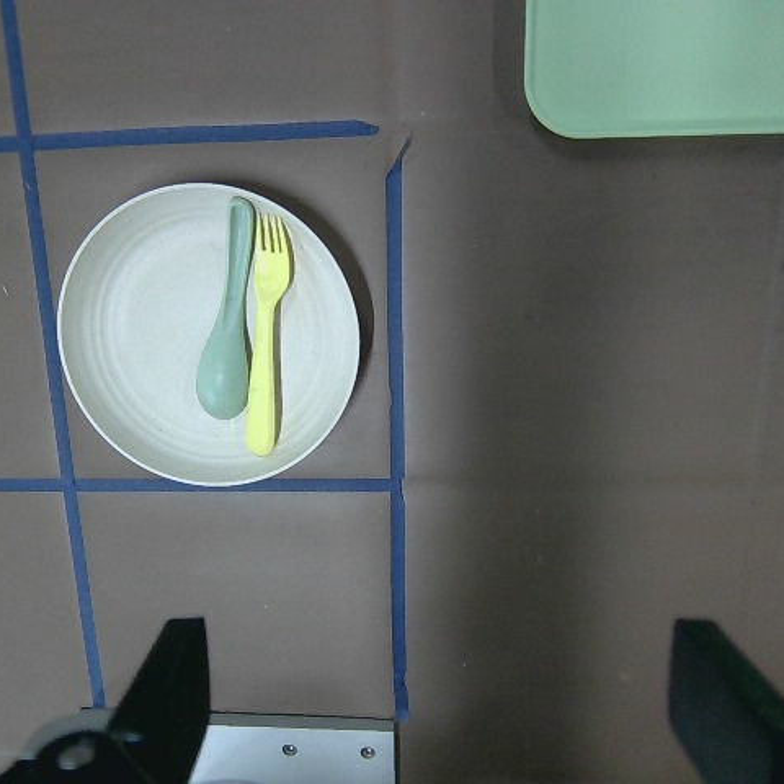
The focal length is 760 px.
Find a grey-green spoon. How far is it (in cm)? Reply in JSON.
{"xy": [222, 368], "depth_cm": 51.5}
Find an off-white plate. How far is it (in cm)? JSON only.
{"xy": [144, 285], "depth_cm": 51.5}
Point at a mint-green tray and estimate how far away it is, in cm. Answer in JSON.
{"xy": [614, 66], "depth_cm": 45.5}
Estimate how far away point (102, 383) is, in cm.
53.2
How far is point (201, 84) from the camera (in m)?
0.478
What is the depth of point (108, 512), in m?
0.565
